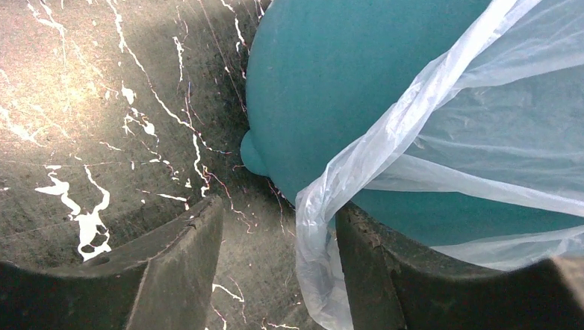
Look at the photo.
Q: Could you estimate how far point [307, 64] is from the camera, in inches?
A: about 5.6 in
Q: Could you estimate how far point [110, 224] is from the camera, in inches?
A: about 7.0 in
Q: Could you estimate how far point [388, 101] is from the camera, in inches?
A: about 4.8 in
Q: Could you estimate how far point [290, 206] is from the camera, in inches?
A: about 10.5 in
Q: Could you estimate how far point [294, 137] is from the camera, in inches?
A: about 6.3 in
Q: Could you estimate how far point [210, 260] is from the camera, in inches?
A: about 4.8 in
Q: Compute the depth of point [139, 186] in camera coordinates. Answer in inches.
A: about 7.3 in
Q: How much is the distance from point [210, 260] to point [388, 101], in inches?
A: about 3.6 in
